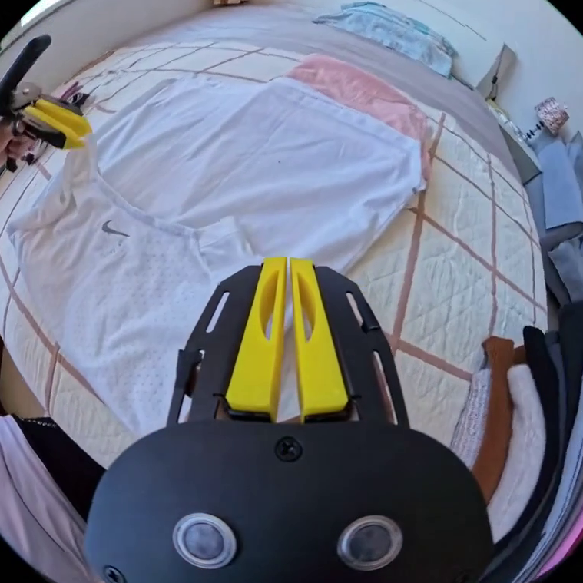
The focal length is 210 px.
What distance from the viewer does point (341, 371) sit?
69 millimetres

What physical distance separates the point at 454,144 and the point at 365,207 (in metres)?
0.443

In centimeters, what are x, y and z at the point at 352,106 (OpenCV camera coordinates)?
(10.1, -30.8, 27.1)

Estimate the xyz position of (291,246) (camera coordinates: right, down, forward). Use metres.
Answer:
(0.000, -0.051, 0.242)

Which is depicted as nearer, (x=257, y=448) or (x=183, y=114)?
(x=257, y=448)

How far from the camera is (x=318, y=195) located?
245 mm

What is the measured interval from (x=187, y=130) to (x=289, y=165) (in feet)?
0.666

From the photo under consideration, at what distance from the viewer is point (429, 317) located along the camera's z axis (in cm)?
24.3

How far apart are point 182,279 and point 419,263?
298 millimetres

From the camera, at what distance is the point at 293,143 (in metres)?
0.252

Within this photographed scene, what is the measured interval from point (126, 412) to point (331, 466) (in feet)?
0.783

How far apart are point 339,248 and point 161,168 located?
0.276 metres

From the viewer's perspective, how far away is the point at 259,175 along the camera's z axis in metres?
0.247

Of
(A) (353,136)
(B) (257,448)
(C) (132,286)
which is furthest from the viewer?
(A) (353,136)

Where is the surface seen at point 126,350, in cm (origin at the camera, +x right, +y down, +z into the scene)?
(-17.5, 6.3, 18.3)

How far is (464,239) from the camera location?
0.287 metres

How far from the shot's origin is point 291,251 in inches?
9.43

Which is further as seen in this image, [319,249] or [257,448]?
[319,249]

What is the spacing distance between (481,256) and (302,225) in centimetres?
32.3

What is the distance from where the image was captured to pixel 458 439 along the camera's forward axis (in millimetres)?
203

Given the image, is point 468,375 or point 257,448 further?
point 468,375

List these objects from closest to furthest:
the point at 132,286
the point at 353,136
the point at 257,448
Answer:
the point at 257,448, the point at 132,286, the point at 353,136

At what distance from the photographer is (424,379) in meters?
0.222
